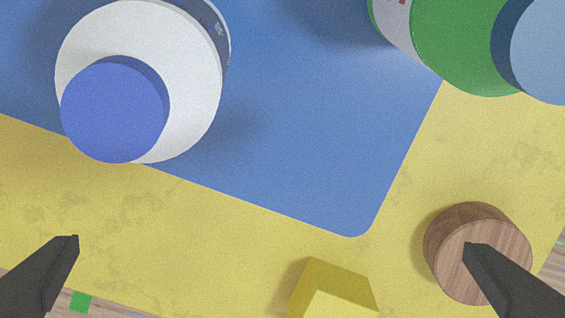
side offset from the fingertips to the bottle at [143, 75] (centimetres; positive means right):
-3.5
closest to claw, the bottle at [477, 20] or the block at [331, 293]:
bottle
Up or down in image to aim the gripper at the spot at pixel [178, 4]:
up
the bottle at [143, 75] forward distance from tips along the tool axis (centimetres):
2.7
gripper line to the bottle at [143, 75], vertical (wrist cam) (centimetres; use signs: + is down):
-3.9
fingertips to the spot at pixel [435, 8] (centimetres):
8.8
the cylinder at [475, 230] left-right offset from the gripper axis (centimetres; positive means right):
+10.6
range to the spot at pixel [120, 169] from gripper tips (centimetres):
17.2
